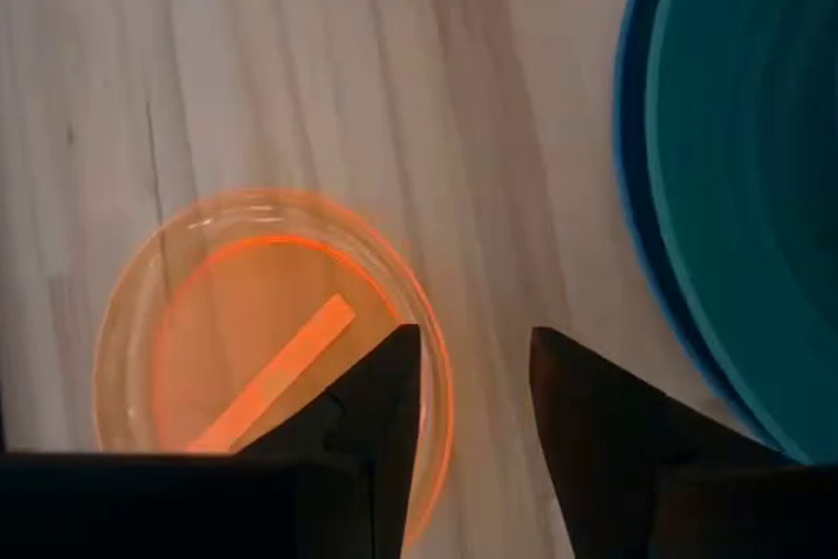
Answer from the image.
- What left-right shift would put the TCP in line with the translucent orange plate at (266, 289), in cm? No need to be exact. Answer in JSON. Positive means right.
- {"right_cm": -8}
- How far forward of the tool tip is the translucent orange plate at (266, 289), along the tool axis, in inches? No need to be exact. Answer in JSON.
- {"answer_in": 4}
